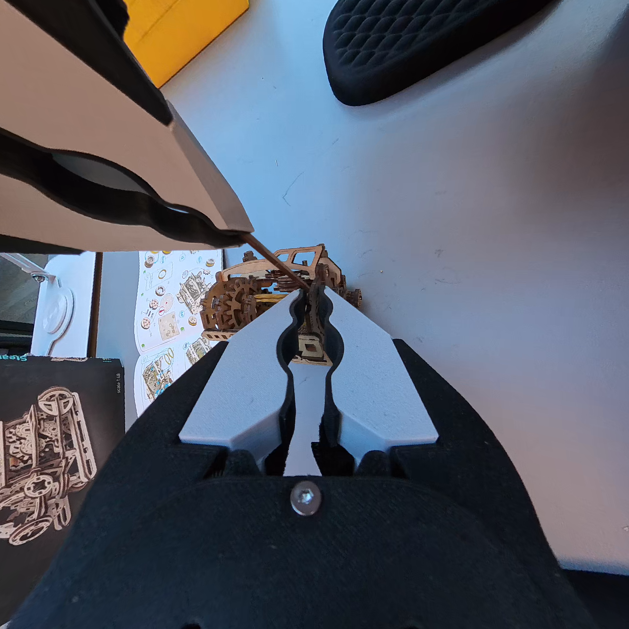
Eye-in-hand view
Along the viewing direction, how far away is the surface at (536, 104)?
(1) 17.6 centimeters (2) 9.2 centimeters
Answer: 1
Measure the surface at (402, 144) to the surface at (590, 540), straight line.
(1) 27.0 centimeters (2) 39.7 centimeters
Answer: 1
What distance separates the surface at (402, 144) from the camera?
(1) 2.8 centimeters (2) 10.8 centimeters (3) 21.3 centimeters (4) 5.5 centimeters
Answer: 3
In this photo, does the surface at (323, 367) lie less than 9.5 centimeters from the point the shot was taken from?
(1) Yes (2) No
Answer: 2
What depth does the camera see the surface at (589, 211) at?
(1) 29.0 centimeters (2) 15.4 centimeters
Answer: 2
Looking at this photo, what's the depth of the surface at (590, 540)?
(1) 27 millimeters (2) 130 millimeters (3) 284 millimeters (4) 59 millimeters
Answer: 2
